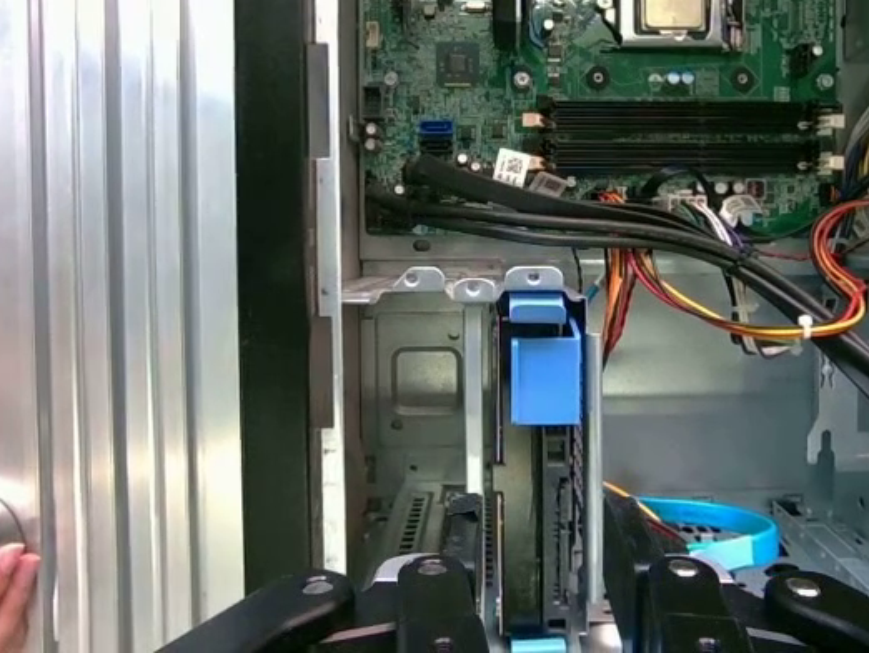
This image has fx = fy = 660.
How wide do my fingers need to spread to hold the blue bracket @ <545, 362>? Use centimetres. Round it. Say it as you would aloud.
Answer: two centimetres
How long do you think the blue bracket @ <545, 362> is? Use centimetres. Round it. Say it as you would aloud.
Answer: four centimetres
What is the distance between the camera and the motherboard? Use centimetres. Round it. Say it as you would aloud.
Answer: thirty-three centimetres
